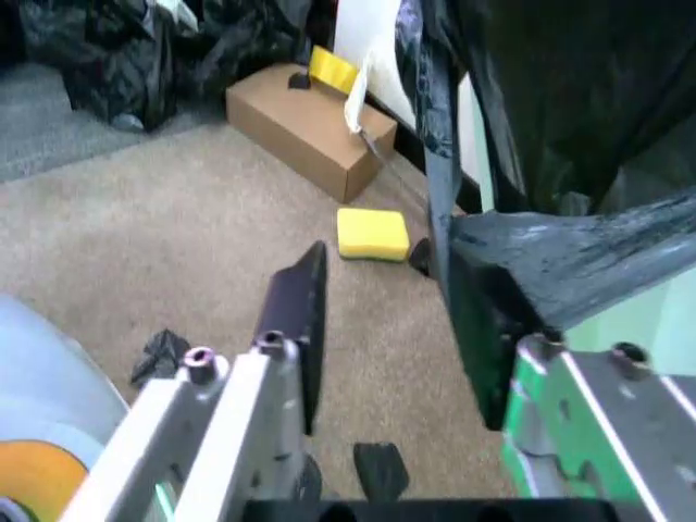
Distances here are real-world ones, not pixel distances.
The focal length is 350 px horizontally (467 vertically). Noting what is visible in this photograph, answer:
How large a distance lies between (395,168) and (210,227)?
37.6 cm

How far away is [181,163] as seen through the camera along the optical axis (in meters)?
0.629

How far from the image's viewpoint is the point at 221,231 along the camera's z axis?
552 millimetres

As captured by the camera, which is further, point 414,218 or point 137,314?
point 414,218

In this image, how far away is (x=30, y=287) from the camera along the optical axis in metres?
0.445

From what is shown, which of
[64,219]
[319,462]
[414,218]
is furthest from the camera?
[414,218]

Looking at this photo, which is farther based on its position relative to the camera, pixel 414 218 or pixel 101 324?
pixel 414 218

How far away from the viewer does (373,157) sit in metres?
0.671

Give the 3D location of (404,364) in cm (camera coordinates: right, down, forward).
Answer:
(8.0, 10.2, 46.9)

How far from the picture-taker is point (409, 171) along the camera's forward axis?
2.400 feet

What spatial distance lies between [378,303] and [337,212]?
13.8 centimetres

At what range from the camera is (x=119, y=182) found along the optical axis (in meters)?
0.579

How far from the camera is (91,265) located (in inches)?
18.81

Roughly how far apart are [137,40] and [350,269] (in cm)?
52.7

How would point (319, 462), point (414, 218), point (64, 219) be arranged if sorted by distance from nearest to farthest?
point (319, 462) < point (64, 219) < point (414, 218)

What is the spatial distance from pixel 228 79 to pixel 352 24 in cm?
28.9

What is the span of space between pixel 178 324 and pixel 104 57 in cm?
43.8

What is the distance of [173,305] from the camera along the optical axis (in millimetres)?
463

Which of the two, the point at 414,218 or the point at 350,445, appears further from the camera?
the point at 414,218

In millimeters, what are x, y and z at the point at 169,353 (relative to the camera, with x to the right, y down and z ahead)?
(-205, 81, 416)

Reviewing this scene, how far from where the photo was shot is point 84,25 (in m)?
0.607

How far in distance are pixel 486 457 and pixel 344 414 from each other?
0.563ft

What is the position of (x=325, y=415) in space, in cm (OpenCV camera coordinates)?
(-2.1, 13.4, 41.2)
